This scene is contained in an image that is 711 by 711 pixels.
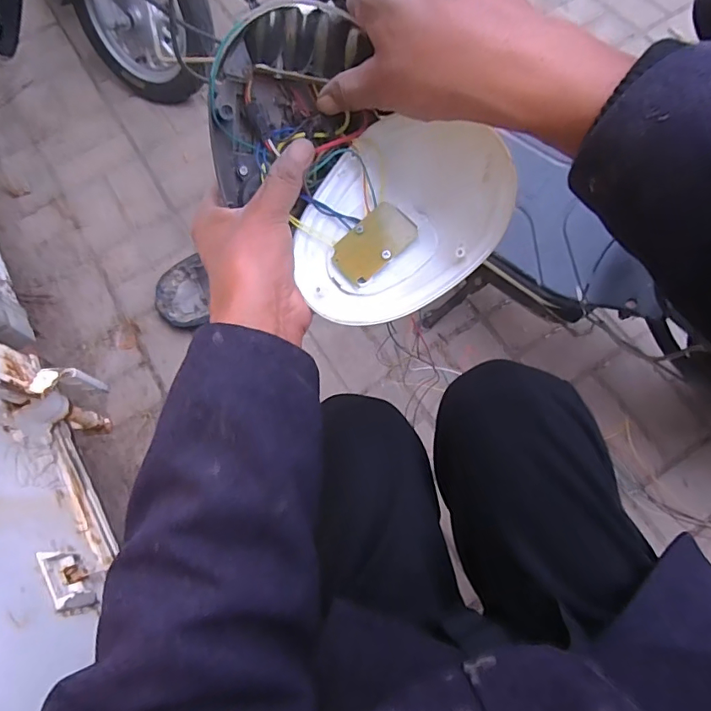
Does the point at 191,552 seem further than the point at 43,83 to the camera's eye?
No

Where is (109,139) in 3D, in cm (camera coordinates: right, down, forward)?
(-60.9, -53.4, 120.6)

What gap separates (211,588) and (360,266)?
0.654 feet

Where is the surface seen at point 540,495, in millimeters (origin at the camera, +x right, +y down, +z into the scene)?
(149, 113, 394)

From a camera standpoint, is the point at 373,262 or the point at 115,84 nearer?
the point at 373,262

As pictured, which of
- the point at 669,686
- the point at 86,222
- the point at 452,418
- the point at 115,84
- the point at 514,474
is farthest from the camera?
the point at 115,84

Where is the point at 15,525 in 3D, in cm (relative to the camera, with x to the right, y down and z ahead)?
(-32.7, 16.4, 46.9)

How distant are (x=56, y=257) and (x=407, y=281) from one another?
3.537 feet

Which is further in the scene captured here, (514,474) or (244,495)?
(514,474)

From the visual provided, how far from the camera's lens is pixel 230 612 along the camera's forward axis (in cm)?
23.7

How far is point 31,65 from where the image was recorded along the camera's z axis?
4.323ft

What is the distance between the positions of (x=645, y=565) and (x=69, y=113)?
1.52 m

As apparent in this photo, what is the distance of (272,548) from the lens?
0.835 ft

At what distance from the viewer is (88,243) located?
43.58 inches

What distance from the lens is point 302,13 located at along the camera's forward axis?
28.6 centimetres

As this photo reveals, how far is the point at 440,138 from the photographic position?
0.31m

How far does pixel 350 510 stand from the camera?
0.40m

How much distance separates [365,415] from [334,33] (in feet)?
0.96

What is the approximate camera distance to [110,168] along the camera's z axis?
1.18 m

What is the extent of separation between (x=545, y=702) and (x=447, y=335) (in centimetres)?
79.5

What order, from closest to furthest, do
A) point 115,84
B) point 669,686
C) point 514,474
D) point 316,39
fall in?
point 669,686 < point 316,39 < point 514,474 < point 115,84

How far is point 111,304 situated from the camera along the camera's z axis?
3.417ft

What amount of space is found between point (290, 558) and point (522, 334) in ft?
2.61
